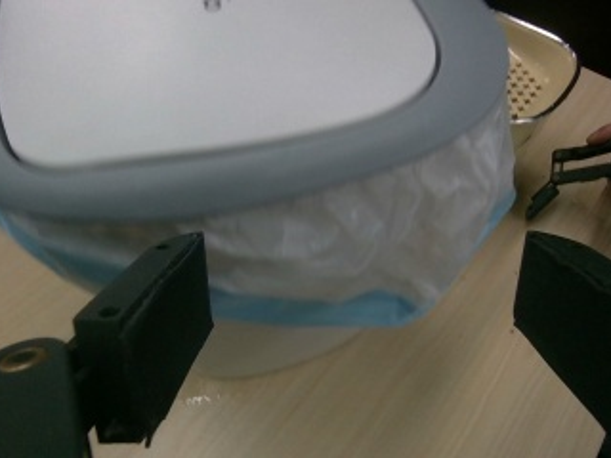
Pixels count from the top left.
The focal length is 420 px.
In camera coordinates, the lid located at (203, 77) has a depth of 14 cm.
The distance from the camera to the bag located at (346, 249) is 14 cm.
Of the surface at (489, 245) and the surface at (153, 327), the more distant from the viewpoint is the surface at (489, 245).
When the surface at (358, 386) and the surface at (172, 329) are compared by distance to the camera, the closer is the surface at (172, 329).
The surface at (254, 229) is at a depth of 13 cm.
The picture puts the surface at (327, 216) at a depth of 13 cm.
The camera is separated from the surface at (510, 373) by 33 cm.
